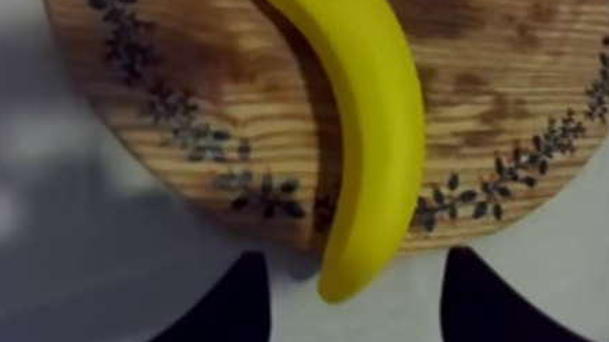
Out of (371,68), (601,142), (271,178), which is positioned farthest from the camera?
(601,142)

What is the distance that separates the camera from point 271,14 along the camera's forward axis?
0.23 meters

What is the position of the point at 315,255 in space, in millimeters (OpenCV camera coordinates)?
(5, 39, 248)

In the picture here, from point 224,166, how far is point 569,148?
17.7 centimetres

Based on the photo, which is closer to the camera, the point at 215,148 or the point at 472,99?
the point at 215,148

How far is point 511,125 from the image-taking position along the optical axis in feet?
0.83

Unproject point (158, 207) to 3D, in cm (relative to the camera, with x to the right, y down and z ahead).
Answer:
(-6.3, 1.6, 22.7)

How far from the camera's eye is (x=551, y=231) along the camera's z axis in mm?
282

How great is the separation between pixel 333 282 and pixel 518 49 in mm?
150

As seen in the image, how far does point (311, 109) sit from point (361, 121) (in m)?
0.03

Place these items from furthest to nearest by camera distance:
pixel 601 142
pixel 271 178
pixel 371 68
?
pixel 601 142 > pixel 271 178 > pixel 371 68

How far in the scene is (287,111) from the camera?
23.1cm

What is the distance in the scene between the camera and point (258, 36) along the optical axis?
22.7 centimetres

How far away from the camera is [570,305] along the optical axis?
0.29 meters

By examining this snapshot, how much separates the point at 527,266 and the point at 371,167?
13.5cm

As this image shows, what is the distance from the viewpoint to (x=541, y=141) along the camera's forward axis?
256 millimetres

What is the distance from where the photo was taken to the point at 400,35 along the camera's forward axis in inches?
8.20

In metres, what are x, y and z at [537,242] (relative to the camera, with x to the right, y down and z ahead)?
(0.130, 0.041, 0.280)

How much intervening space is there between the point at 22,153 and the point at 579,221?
296 millimetres

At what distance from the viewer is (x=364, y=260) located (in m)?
0.21

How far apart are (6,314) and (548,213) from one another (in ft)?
0.94

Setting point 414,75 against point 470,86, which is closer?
point 414,75

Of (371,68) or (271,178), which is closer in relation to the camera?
(371,68)
